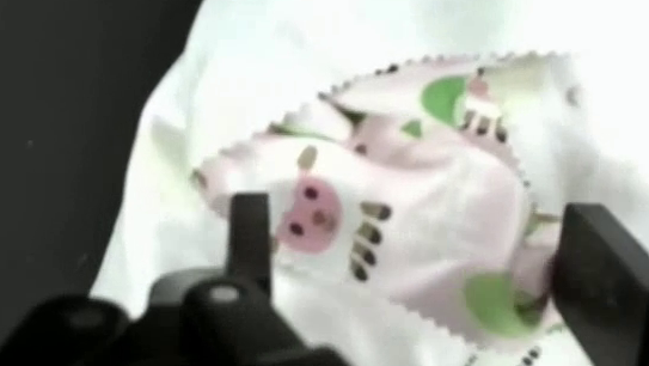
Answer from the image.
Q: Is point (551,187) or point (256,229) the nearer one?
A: point (256,229)
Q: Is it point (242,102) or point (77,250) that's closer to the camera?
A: point (242,102)
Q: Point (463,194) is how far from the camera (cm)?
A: 17.5
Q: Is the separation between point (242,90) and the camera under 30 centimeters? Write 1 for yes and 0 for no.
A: 1
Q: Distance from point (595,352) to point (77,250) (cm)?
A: 11.2
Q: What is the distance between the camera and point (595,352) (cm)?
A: 15.6
